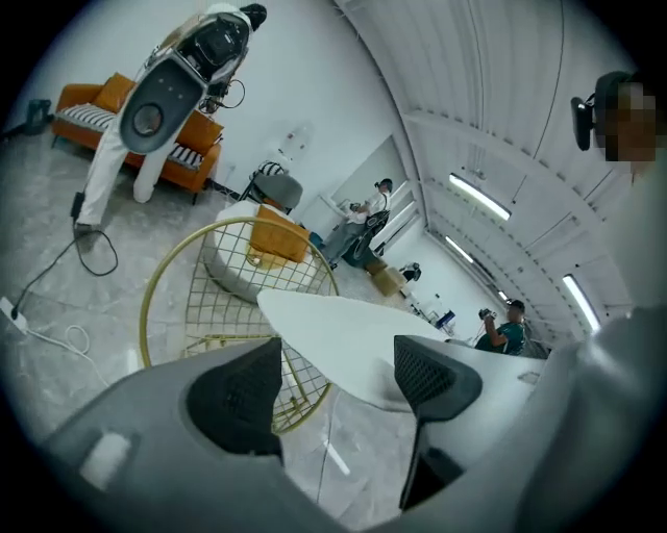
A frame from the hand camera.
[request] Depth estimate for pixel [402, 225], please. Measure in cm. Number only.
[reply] 484.7
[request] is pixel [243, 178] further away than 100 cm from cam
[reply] yes
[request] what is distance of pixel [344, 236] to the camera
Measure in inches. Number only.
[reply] 102.4
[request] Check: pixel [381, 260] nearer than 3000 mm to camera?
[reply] no
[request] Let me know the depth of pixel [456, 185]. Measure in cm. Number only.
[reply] 261.2
